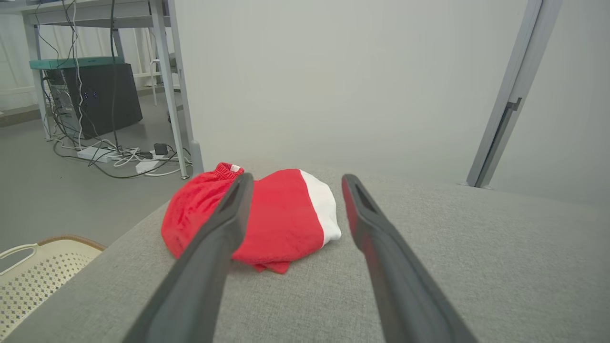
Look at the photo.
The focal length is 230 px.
Camera-to-point at [454, 131] range?
(A) 15.6 in
(B) 43.5 in
(C) 9.4 in
(D) 26.1 in
(D)
Camera-to-point at [101, 284] range?
(A) 4.6 in
(B) 2.4 in
(C) 8.9 in
(C)
Camera-to-point at [289, 139] range?
(A) 32.1 in
(B) 59.6 in
(A)
Camera-to-point at [539, 81] range?
(A) 43.1 in
(B) 22.1 in
(B)
Camera-to-point at [551, 151] range?
(A) 24.1 in
(B) 11.5 in
(C) 105.7 in
(D) 50.5 in
(A)
Camera-to-point at [499, 321] range?
(A) 4.2 in
(B) 7.8 in
(B)
